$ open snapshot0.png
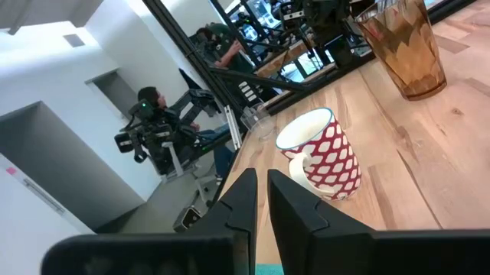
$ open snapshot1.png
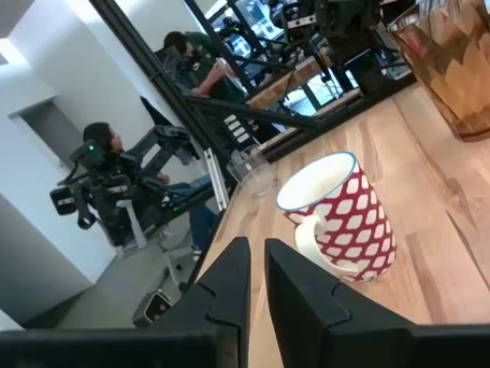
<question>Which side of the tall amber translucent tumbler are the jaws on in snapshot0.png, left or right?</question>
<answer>left</answer>
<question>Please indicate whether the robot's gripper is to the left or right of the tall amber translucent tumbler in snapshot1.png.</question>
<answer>left</answer>
